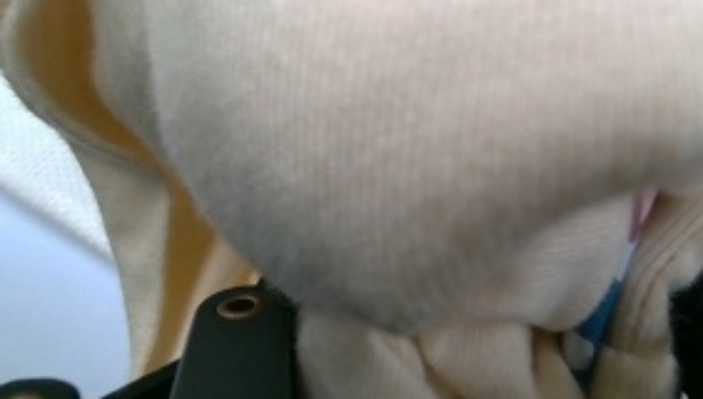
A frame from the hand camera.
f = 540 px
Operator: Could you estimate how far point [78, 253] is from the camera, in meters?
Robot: Approx. 0.270 m
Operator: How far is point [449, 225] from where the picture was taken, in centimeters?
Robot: Approx. 5.4 cm
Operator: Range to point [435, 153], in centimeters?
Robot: Approx. 5.3 cm
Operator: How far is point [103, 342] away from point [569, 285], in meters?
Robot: Approx. 0.242 m
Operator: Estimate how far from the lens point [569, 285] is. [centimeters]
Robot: Approx. 6.5 cm
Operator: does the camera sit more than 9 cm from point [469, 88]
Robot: No
